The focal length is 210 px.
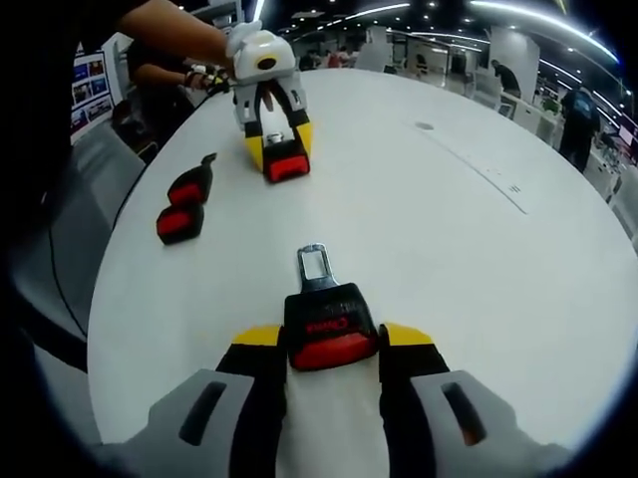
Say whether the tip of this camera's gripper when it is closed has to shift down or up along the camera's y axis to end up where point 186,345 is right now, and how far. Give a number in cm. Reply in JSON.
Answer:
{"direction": "down", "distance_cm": 2.3}

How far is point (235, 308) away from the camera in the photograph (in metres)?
0.142

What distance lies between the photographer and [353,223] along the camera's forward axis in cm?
18.8

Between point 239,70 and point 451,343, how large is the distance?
33.9cm

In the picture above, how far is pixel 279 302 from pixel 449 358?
0.125 meters

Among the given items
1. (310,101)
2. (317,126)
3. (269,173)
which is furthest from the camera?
(310,101)

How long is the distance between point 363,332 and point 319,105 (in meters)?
0.542

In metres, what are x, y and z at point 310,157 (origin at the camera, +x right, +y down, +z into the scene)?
(-0.020, -0.107, 0.275)

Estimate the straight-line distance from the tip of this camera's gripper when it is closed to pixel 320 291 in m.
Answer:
0.029

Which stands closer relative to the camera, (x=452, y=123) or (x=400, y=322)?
(x=400, y=322)

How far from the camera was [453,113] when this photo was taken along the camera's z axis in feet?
1.432

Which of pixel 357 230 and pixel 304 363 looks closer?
pixel 304 363

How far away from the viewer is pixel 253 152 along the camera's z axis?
0.778 ft

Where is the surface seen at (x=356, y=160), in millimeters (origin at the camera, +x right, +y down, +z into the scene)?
(40, -98, 261)

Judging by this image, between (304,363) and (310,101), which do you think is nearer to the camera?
(304,363)

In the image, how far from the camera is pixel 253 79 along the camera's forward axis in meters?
0.204

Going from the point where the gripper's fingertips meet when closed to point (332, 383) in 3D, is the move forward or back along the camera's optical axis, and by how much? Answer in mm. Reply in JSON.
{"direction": "back", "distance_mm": 21}

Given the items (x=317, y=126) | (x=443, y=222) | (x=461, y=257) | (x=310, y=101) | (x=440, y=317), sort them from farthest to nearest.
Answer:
(x=310, y=101)
(x=317, y=126)
(x=443, y=222)
(x=461, y=257)
(x=440, y=317)

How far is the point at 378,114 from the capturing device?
0.399 meters

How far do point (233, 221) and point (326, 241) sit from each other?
0.102 metres

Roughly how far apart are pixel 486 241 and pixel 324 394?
0.620ft

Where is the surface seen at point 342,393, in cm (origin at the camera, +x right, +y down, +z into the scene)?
(1.0, 9.4, 9.9)

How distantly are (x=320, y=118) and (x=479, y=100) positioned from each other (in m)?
2.993

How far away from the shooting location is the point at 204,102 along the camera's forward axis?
946 millimetres

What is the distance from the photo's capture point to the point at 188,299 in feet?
0.484

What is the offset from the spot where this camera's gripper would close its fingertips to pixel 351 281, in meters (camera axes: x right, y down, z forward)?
(0.015, -0.029, 0.025)

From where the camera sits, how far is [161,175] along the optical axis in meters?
0.325
